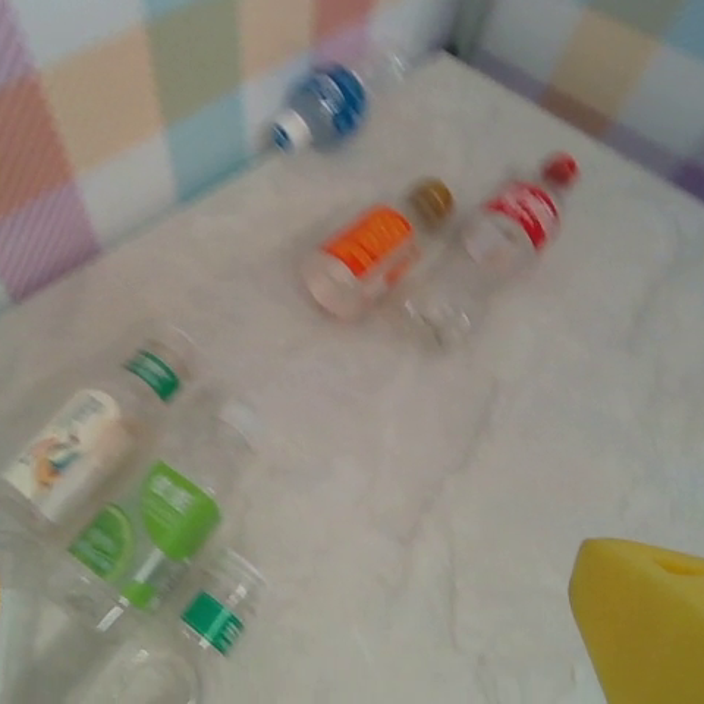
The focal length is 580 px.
<question>If the red label located at (525, 204) were shoved straight toward the green-and-white label located at (141, 541), which way would it slide in the camera's view, left or right?
A) left B) right</question>
<answer>A</answer>
<question>Were the bottle located at (368, 255) and the green-and-white label located at (141, 541) swapped, would the camera then see the bottle located at (368, 255) to the left or right of the green-and-white label located at (141, 541)?
A) left B) right</question>
<answer>A</answer>
<question>Viewing this photo on a small screen that starts at the top and scrolls down, which of the green-and-white label located at (141, 541) or the red label located at (525, 204) comes into view first?
A) the red label B) the green-and-white label</question>
<answer>A</answer>
<question>Would the right arm have the shorter reach to the red label located at (525, 204), if arms stood at the photo's left and right edges?
A) no B) yes</question>
<answer>B</answer>
<question>From the camera's view, which way should the gripper move to reach the bottle located at (368, 255): left or right?
A) right B) left</question>
<answer>A</answer>
